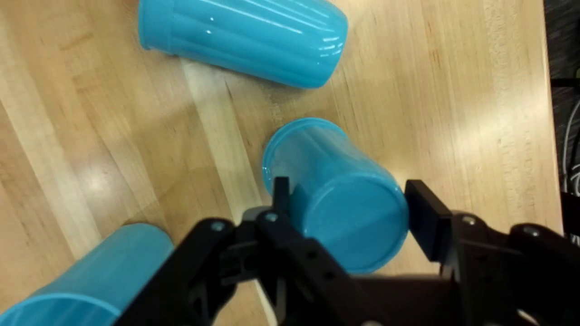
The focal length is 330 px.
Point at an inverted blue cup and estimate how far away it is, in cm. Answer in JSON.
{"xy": [358, 226], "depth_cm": 14.7}
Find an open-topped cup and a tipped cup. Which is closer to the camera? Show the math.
Open-topped cup: pixel (104, 267), depth ≈ 17.8 cm
Tipped cup: pixel (245, 40), depth ≈ 20.0 cm
Depths: 17.8 < 20.0
Answer: open-topped cup
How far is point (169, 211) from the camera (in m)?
0.272
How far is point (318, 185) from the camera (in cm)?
14.4
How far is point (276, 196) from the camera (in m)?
0.142
